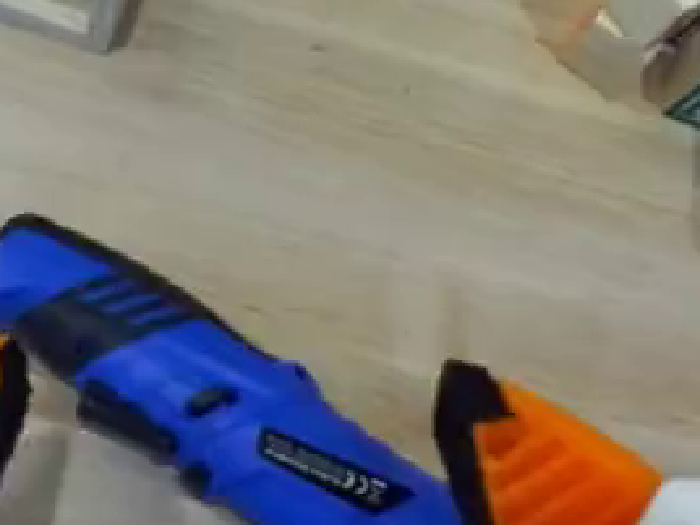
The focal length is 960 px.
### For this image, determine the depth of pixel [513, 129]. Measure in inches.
16.7in

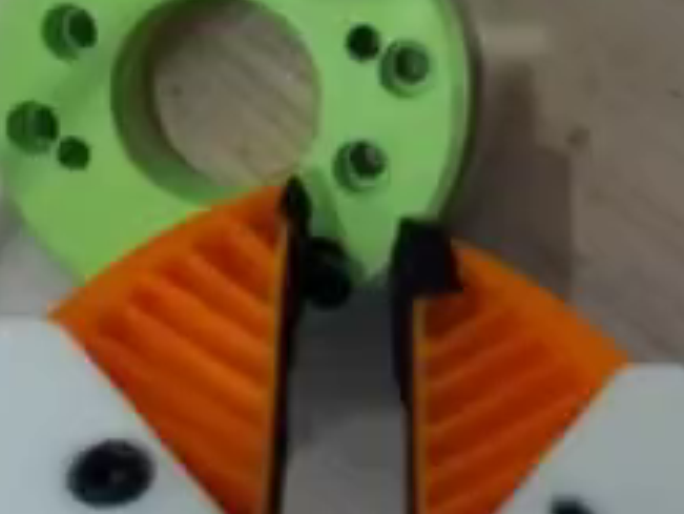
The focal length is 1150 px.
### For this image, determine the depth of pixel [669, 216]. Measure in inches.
8.4in

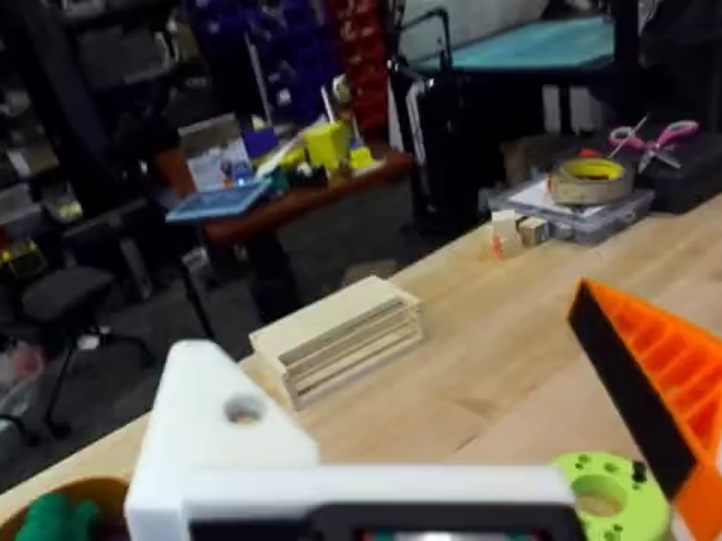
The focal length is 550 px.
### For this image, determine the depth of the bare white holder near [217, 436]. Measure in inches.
5.7in

